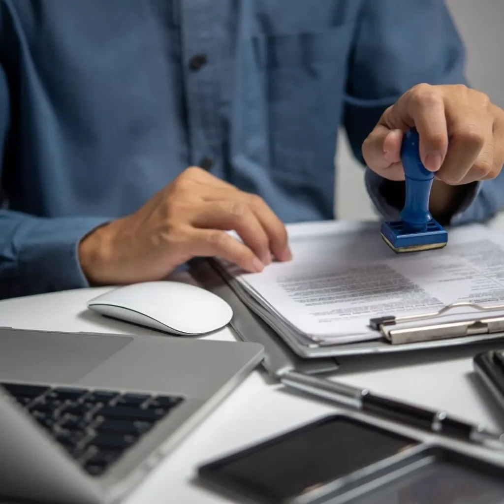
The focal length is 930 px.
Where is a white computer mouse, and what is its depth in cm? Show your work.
Location: (165, 307)
Opposite edges: (88, 300), (232, 314)
Apparent size = sqrt((232 - 88)^2 + (314 - 300)^2) = 145 px
Physical size ≈ 9.5 cm
Depth = focal length * physical size / apparent size = 930 * 9.5 / 145 = 60.9 cm
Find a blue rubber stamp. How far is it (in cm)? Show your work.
Location: (415, 205)
Opposite edges: (414, 128), (415, 251)
Apparent size = sqrt((415 - 414)^2 + (251 - 128)^2) = 123 px
Physical size ≈ 8.4 cm
Depth = focal length * physical size / apparent size = 930 * 8.4 / 123 = 63.5 cm
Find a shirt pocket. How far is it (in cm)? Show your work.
Location: (303, 97)
Opposite edges: (299, 179), (311, 27)
Apparent size = sqrt((311 - 299)^2 + (179 - 27)^2) = 152 px
Physical size ≈ 15.6 cm
Depth = focal length * physical size / apparent size = 930 * 15.6 / 152 = 95.4 cm
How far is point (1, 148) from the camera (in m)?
0.871
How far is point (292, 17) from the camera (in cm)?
92.5
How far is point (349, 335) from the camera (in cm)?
55.6
